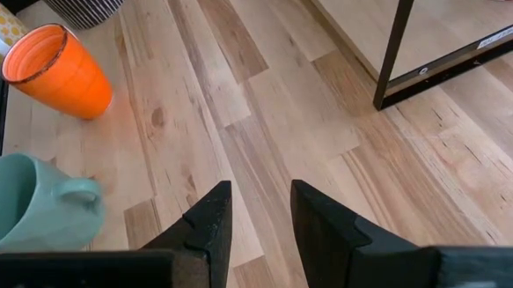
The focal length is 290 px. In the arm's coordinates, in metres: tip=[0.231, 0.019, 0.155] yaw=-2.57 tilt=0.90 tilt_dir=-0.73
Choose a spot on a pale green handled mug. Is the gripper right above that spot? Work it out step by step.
Pale green handled mug: at (31, 210)
Going straight down, the gripper lands at: (308, 251)
Error right in the image ~ -0.210 m
Error up in the image ~ 0.025 m
Image right, in the arm's axes = (cos(yaw), sin(yaw)) = (cos(-2.57), sin(-2.57)) = (-0.841, -0.541)
Image up, in the arm's axes = (-sin(yaw), cos(yaw)) = (0.541, -0.841)
Move = error right * image right + error up * image up = -0.210 * (-0.841, -0.541) + 0.025 * (0.541, -0.841) = (0.190, 0.093) m
New position = tip + move = (0.231, 0.019) + (0.190, 0.093) = (0.421, 0.112) m
Length of the move = sqrt(0.190**2 + 0.093**2) = 0.212 m
Lined up (within 0.02 m)? 0.212 >= 0.02, so no
